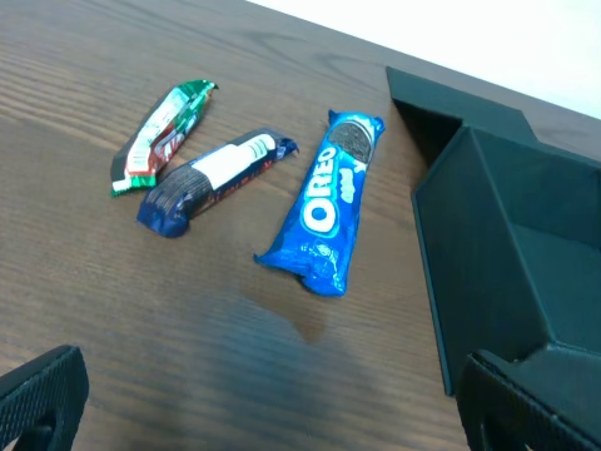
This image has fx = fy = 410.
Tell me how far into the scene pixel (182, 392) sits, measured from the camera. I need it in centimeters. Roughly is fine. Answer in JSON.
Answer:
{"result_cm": 20}
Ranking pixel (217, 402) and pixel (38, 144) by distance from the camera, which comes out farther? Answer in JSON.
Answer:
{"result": "pixel (38, 144)"}
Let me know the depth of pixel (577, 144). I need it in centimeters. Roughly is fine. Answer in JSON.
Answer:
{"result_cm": 56}
